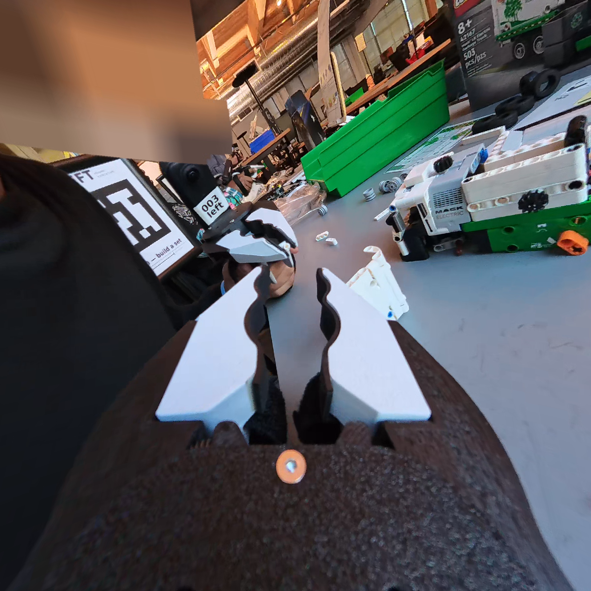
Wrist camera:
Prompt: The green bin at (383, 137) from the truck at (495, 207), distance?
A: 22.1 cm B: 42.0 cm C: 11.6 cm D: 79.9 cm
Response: B

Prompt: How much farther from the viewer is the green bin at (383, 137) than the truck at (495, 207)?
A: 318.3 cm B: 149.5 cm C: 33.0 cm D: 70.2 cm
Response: C

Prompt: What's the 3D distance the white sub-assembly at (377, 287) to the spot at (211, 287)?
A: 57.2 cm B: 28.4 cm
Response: B

